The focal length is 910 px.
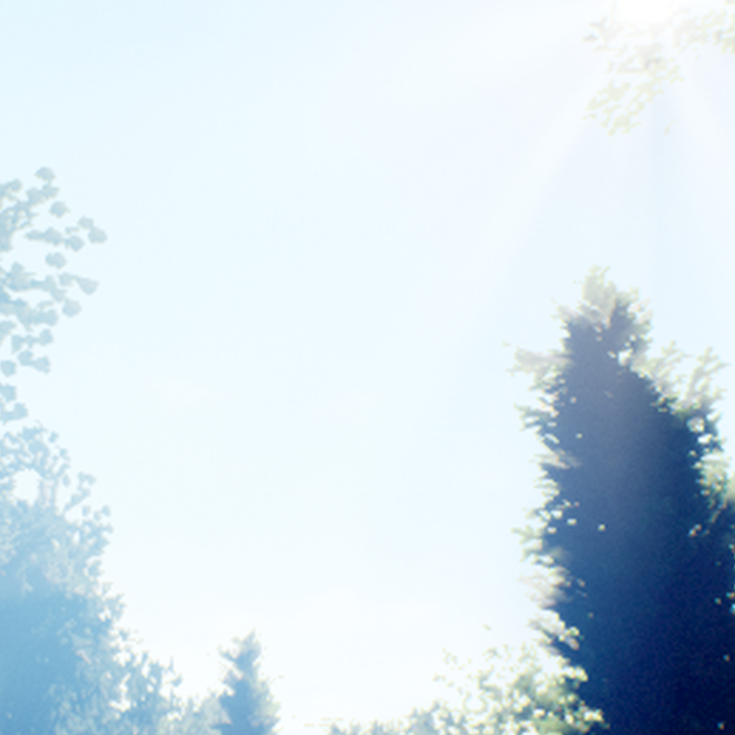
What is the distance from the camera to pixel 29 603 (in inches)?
1410

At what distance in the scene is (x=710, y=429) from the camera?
26995mm

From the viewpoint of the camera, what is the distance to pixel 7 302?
16.3 meters

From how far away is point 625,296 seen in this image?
31.2 meters

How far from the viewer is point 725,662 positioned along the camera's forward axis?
2362 cm

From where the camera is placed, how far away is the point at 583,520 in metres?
26.5

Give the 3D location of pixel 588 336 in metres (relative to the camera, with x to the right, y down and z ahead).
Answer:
(6.42, -0.88, 30.76)

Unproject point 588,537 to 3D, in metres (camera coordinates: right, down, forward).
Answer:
(5.63, 4.71, 26.63)

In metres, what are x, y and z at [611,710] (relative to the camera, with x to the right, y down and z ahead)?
(6.14, 9.25, 26.10)

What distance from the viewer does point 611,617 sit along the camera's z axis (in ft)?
88.7

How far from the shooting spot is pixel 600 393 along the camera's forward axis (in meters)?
28.4

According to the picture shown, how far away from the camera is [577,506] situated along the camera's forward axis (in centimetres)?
2834
